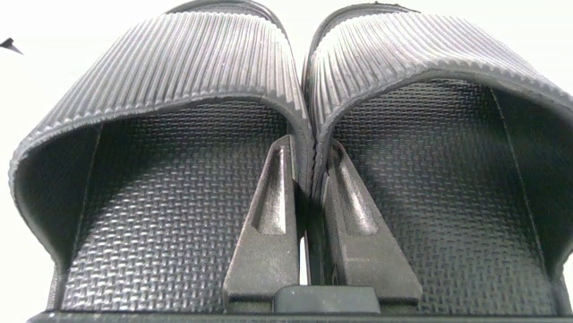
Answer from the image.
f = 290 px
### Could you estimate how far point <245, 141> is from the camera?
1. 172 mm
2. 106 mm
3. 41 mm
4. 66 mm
1

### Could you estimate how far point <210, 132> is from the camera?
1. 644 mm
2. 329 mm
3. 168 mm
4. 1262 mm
3

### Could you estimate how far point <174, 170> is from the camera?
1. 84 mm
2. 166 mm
2

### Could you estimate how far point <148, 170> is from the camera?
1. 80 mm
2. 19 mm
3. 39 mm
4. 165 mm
4

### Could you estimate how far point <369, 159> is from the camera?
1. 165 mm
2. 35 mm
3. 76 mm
1

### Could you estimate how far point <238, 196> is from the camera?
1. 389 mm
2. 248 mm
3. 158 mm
3

